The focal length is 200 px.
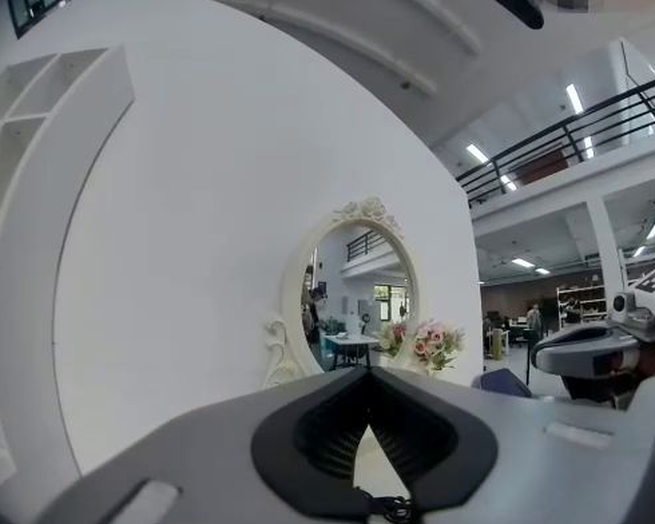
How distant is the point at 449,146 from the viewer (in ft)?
14.679

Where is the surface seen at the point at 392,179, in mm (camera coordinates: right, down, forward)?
(301, -402, 903)

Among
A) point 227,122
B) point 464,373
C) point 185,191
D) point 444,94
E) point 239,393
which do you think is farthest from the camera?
point 444,94

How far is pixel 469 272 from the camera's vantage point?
103.2 centimetres

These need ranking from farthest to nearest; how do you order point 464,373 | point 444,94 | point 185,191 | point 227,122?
point 444,94 → point 464,373 → point 227,122 → point 185,191

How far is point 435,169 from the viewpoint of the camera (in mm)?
1120

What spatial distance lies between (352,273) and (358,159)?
1.698 ft

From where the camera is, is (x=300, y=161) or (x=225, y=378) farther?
(x=300, y=161)

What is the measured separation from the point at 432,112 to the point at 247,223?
5306 millimetres

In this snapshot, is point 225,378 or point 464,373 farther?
point 464,373

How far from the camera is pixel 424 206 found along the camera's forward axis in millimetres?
966

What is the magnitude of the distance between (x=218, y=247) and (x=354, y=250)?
43.9 cm

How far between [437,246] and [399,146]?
1.986 ft

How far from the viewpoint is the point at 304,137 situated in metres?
0.751

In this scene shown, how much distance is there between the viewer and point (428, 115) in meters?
3.836

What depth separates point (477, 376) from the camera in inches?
34.50

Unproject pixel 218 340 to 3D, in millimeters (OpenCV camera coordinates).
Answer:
(-296, 203, 502)

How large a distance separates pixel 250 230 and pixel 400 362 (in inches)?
26.83

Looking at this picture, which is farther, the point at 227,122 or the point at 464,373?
the point at 464,373

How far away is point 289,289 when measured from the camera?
567 millimetres

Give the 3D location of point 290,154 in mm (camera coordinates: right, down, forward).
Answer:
(-144, -394, 709)

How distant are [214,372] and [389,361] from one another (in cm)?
58.3

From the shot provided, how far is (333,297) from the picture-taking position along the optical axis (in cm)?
65.4
